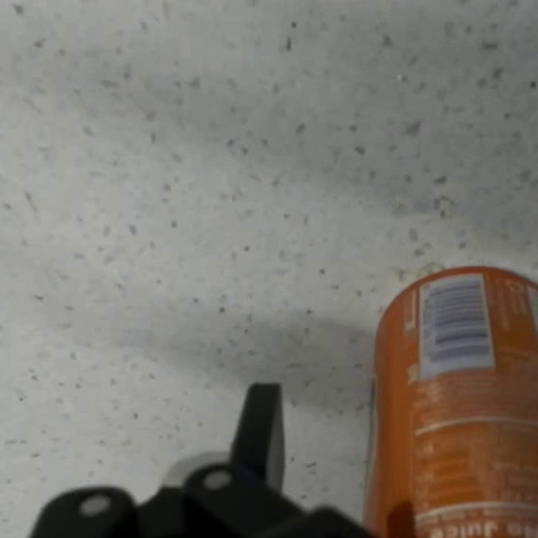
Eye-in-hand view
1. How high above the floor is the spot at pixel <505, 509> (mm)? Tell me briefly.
Measured up from the floor, the spot at pixel <505, 509> is at 83 millimetres.
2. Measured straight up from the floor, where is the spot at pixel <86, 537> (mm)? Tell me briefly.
The spot at pixel <86, 537> is 115 millimetres above the floor.
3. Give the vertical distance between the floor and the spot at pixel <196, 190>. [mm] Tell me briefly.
Measured up from the floor, the spot at pixel <196, 190> is at 0 millimetres.
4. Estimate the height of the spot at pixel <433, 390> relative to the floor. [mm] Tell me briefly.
Relative to the floor, the height of the spot at pixel <433, 390> is 48 millimetres.
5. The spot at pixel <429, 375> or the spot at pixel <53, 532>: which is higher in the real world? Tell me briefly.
The one that's higher is the spot at pixel <53, 532>.
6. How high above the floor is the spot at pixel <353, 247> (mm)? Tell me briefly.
The spot at pixel <353, 247> is 0 millimetres above the floor.
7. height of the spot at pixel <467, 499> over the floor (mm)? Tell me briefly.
The spot at pixel <467, 499> is 80 millimetres above the floor.
